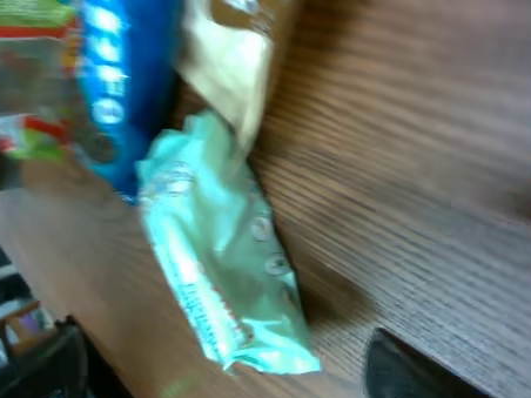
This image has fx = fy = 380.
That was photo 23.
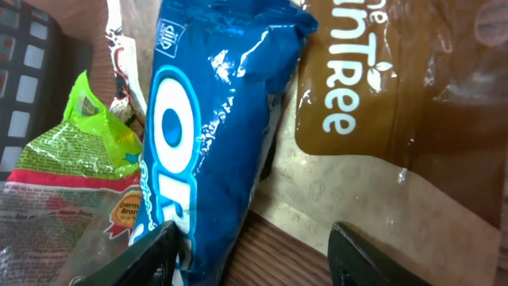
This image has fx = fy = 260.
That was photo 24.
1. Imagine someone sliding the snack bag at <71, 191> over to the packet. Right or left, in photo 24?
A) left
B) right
B
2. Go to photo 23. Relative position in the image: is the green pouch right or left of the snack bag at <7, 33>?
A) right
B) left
A
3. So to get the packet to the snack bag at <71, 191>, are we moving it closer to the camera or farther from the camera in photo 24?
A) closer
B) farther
B
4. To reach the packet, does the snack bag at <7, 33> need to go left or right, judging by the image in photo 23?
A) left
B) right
B
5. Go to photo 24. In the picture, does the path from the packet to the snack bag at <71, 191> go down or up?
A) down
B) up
A
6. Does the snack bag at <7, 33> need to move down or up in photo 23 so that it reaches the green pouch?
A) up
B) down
B
